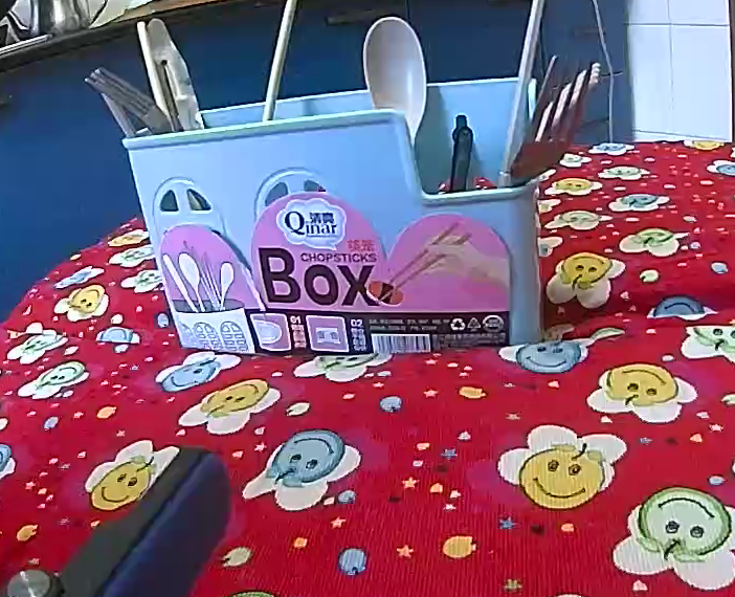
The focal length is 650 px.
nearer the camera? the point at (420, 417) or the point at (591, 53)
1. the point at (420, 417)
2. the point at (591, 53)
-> 1.
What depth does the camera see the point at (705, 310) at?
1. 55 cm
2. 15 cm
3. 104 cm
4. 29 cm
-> 4.
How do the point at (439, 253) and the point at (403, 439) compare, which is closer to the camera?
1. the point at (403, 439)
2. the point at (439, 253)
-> 1.
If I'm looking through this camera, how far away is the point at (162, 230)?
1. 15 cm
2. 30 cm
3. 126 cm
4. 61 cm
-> 2.
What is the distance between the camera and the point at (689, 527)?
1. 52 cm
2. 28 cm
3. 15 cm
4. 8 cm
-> 3.
